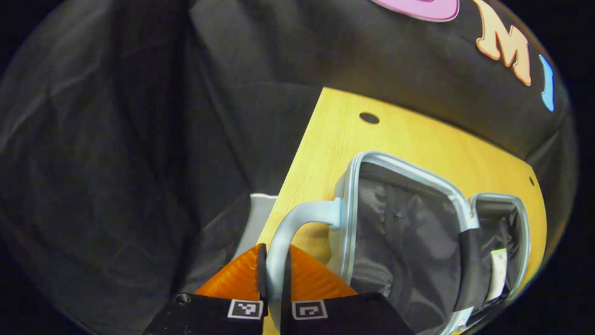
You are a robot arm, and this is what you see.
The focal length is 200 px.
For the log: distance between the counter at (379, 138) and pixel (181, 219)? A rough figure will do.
65 cm.
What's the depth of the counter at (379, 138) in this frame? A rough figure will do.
44 cm.
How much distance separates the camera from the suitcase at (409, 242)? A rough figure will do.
23 cm.
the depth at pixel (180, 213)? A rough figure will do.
55 cm.
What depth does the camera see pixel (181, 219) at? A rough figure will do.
56 cm.
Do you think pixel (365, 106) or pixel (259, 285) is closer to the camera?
Pixel (259, 285).
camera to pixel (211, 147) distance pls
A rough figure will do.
67 cm.
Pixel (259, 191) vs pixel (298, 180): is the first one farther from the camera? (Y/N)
Y.
